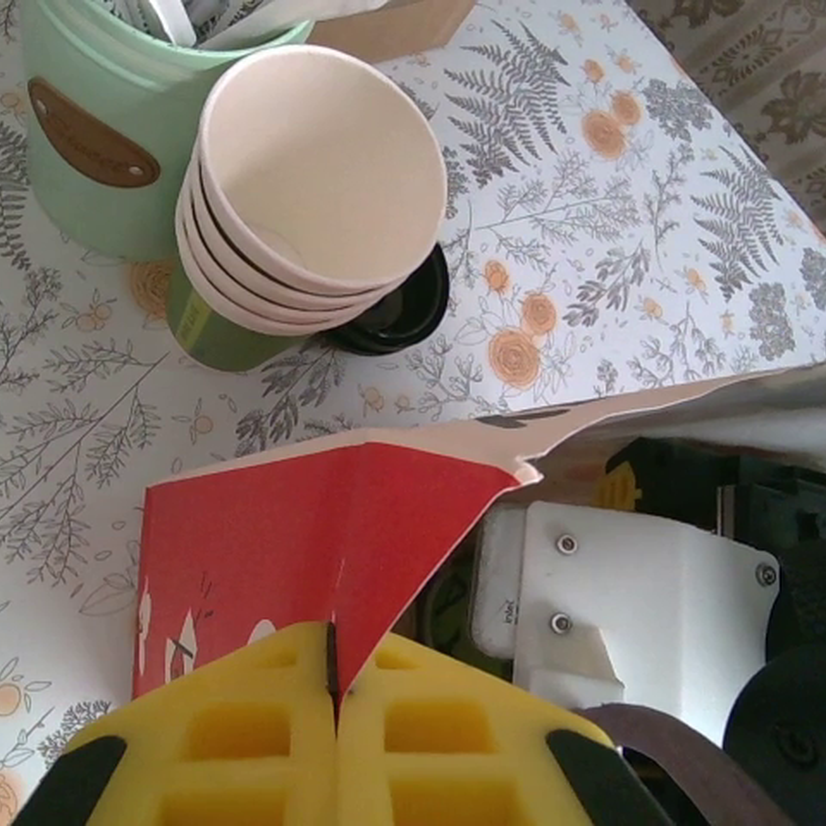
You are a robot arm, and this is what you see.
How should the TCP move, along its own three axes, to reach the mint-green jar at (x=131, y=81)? Left by 67 millimeters, up by 75 millimeters and forward by 183 millimeters
